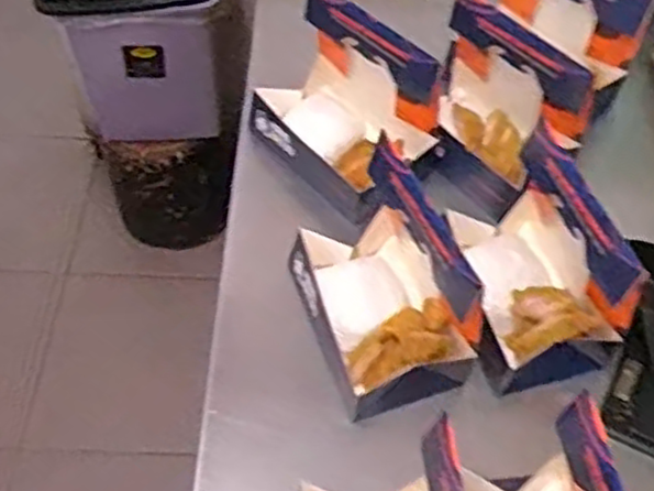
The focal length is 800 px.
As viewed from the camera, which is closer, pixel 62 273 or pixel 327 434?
pixel 327 434

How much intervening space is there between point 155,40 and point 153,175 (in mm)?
355

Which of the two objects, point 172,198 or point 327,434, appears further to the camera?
point 172,198

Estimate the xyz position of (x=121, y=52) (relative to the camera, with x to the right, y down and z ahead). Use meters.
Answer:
(-0.351, -0.330, 1.391)

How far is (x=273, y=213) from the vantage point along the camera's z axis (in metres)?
0.80

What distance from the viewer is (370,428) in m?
0.69

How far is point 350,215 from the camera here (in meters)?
0.80

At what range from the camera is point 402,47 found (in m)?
0.75

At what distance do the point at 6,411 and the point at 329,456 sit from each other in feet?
4.74

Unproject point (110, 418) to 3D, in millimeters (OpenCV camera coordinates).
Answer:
(-515, 412, 1937)

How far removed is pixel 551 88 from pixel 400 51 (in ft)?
0.51

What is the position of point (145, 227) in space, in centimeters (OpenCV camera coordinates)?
(-40.3, -4.0, 180.6)

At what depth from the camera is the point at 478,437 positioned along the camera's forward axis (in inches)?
28.82

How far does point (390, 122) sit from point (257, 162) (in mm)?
149

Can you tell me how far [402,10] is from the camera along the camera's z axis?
1.07 metres

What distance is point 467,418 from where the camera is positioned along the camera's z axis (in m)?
0.73

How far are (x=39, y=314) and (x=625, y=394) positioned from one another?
151.2 cm

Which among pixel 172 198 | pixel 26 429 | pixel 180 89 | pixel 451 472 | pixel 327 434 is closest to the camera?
pixel 451 472

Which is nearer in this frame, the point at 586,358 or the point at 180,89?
the point at 586,358

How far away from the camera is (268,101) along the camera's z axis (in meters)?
0.86

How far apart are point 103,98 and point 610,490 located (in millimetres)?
1298

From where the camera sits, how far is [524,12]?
0.95 m

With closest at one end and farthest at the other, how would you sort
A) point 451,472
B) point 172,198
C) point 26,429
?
point 451,472 → point 172,198 → point 26,429
